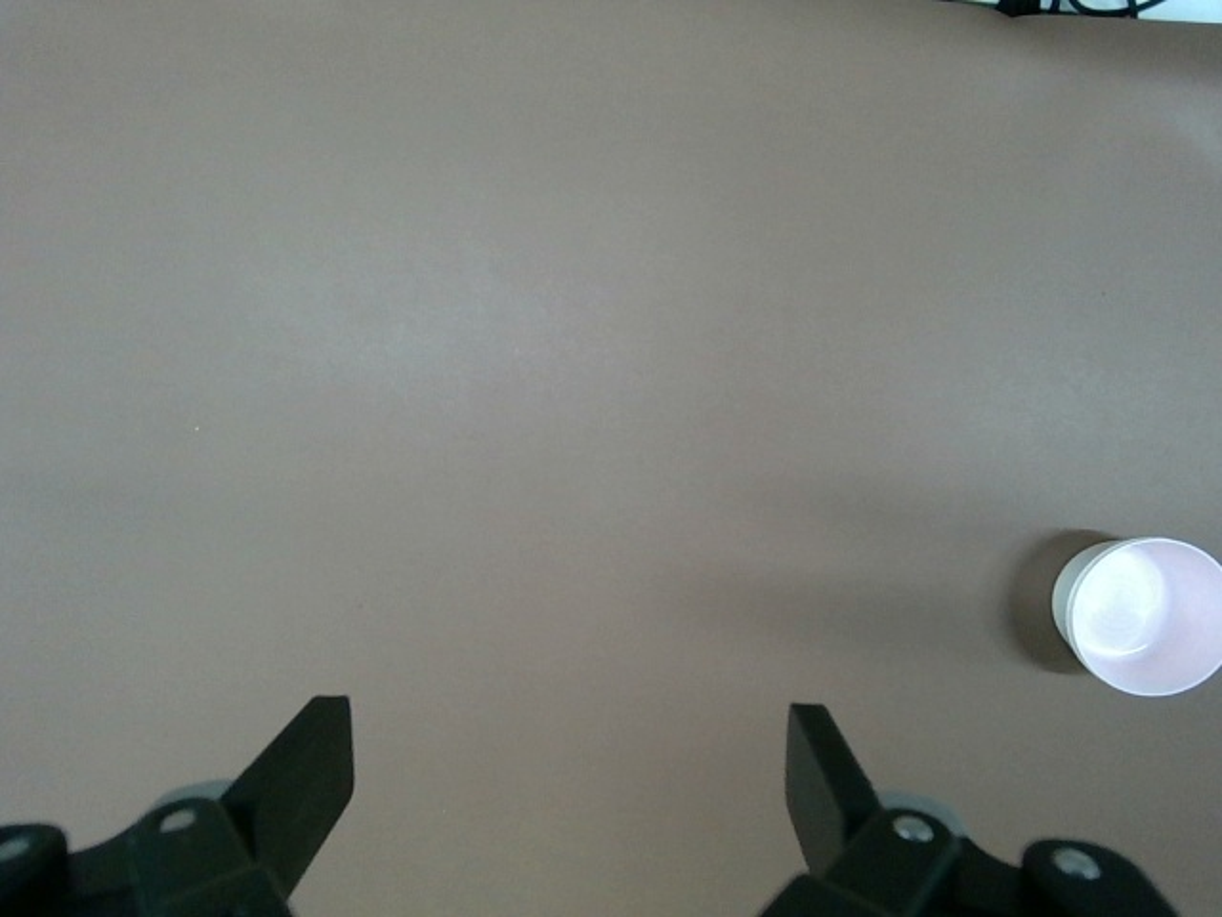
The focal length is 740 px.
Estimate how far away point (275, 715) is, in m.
0.65
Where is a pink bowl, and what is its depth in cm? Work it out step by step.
Location: (1140, 614)
Edges: (1136, 539), (1136, 694)
Span in the image = 694 - 539 = 155 px
Actual span ≈ 11.8 cm
Depth = focal length · actual span / span in the image = 740 · 11.8 / 155 = 56.3 cm
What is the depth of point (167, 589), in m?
0.65
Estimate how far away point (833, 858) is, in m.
0.12
